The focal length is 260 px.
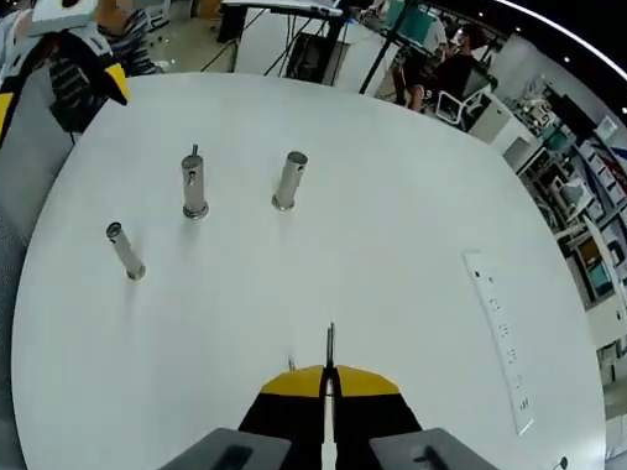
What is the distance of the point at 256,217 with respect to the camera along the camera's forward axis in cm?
26.9

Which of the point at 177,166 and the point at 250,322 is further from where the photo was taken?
the point at 177,166

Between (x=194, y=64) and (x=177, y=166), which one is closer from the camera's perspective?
(x=177, y=166)

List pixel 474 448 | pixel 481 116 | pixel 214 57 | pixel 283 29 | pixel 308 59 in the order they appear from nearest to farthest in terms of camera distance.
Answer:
pixel 474 448
pixel 283 29
pixel 308 59
pixel 214 57
pixel 481 116

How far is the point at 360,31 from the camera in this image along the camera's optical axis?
1548 millimetres

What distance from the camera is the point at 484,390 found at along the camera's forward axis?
0.736 ft

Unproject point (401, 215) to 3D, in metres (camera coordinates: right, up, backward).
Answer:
(0.120, 0.027, -0.343)

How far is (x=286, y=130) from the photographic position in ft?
1.247

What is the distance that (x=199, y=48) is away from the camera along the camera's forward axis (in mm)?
2402

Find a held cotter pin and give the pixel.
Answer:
(330, 343)

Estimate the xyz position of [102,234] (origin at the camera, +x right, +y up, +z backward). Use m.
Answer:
(-0.213, 0.005, -0.200)

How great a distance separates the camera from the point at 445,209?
39.3cm

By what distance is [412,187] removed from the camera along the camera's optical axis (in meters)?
0.395

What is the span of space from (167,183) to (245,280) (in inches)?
5.85

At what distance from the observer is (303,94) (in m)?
0.478

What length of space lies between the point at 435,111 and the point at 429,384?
7.762 feet

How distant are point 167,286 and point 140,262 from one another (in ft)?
0.111

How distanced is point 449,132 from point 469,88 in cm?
192.6
